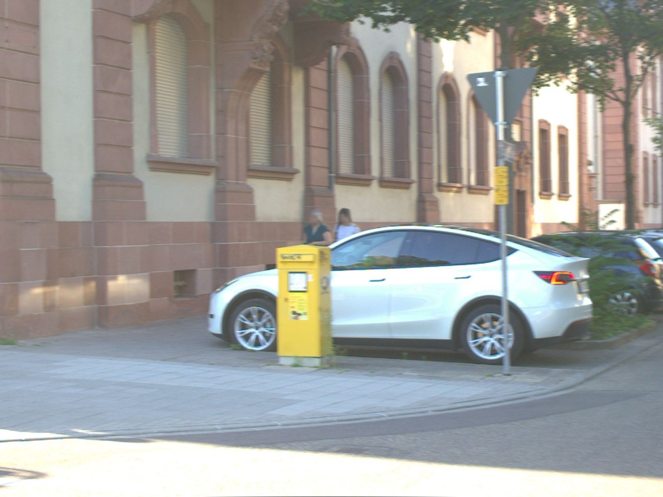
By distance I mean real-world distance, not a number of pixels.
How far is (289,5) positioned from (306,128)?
3.70m

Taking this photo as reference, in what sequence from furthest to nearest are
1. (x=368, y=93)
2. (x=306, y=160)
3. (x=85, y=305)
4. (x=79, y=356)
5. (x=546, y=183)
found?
(x=546, y=183), (x=368, y=93), (x=306, y=160), (x=85, y=305), (x=79, y=356)

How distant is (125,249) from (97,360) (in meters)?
4.49

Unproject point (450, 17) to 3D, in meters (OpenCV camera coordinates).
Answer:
(1.73, -3.36, 20.74)

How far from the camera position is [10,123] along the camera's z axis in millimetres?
17303

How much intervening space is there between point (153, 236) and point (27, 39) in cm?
389

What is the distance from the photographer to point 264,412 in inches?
469

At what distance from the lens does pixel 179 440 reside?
34.2ft

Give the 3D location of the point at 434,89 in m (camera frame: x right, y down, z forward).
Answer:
(2.41, -3.70, 33.33)

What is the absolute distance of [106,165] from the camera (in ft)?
64.4

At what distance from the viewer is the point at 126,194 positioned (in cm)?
1978

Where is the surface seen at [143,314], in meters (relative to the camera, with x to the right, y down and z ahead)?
(-2.68, 0.94, 20.24)

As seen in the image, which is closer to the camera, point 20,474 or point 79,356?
point 20,474

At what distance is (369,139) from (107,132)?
1108 cm

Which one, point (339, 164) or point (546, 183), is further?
point (546, 183)

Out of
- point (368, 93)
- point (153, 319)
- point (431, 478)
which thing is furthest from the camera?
point (368, 93)

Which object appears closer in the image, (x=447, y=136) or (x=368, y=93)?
(x=368, y=93)

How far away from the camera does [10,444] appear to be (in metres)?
10.3

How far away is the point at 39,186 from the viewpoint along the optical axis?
57.9ft

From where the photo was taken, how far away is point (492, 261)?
1637 cm

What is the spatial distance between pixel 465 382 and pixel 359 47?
51.6 ft

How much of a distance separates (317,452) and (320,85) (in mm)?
17679

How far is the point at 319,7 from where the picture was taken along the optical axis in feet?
83.4
